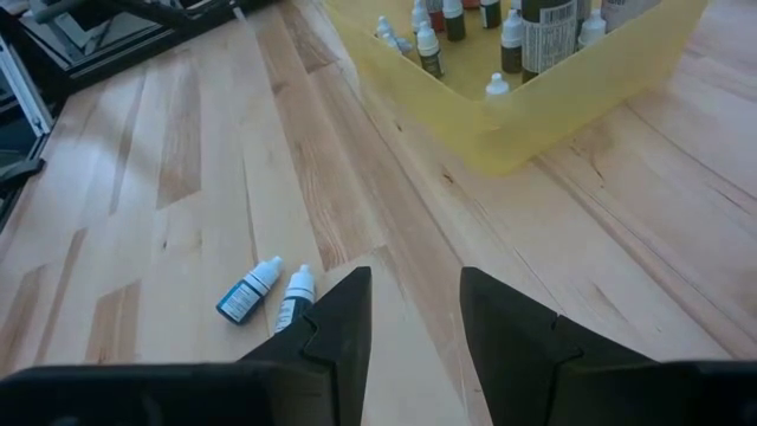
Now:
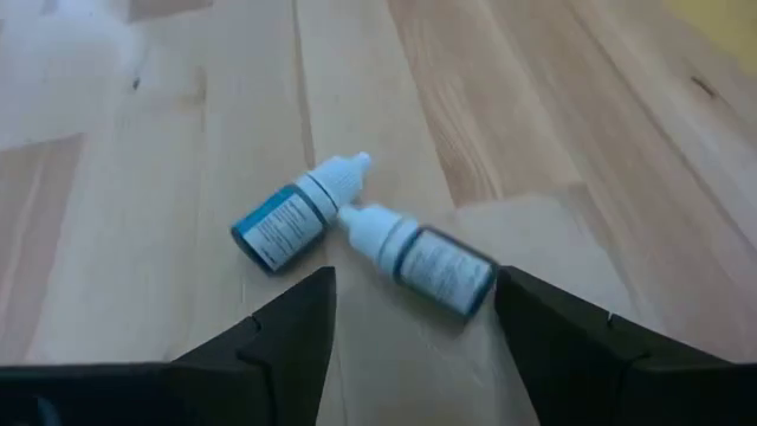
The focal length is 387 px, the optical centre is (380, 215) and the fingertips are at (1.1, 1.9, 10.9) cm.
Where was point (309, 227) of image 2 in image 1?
[252, 298]
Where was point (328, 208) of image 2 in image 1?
[260, 287]
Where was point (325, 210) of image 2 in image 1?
[259, 288]
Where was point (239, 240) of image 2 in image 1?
[220, 311]
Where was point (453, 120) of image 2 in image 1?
[325, 226]
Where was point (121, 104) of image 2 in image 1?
[158, 259]
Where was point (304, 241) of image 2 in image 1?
[251, 306]
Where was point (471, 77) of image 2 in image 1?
[335, 200]
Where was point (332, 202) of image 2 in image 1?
[262, 284]
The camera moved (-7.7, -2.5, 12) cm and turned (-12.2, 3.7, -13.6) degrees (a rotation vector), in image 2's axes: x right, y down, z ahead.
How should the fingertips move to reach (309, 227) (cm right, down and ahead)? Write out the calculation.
Match in image 1: (252, 298)
Lens distortion: small
Corrected for the turn = (252, 298) rotated by (12.2, -3.7, 13.6) degrees = (219, 181)
Parallax in x = 219 - 309 = -90 px
Pixels from centre = 219 - 380 = -161 px
Depth = (focal length * move right - pixels from centre * move ahead) / parallax = (387 * (-7.7) - (-161) * 12) / (-90) = (-2979.9 - (-1932)) / (-90) = -1047.9 / (-90) = 11.6 cm
Right of the camera = (x - centre x) * depth / focal length = (309 - 380) * 11.6 / 387 = -2.1 cm
Down from the camera = (y - centre y) * depth / focal length = (227 - 215) * 11.6 / 387 = 0.4 cm
Offset = (right, down, depth) - fingertips = (-2.1, 0.4, 11.6) - (1.1, 1.9, 10.9) = (-3.2, -1.5, 0.7) cm
Would closing now pinch that exact spot? maybe
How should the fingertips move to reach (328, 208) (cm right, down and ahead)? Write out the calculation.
Match in image 1: (260, 287)
Lens distortion: small
Corrected for the turn = (260, 287) rotated by (12.2, -3.7, 13.6) degrees = (229, 172)
Parallax in x = 229 - 328 = -99 px
Pixels from centre = 229 - 380 = -151 px
Depth = (focal length * move right - pixels from centre * move ahead) / parallax = (387 * (-7.7) - (-151) * 12) / (-99) = (-2979.9 - (-1812)) / (-99) = -1167.9 / (-99) = 11.8 cm
Right of the camera = (x - centre x) * depth / focal length = (328 - 380) * 11.8 / 387 = -1.6 cm
Down from the camera = (y - centre y) * depth / focal length = (208 - 215) * 11.8 / 387 = -0.2 cm
Offset = (right, down, depth) - fingertips = (-1.6, -0.2, 11.8) - (1.1, 1.9, 10.9) = (-2.7, -2.1, 0.9) cm
Would closing now pinch that exact spot? no
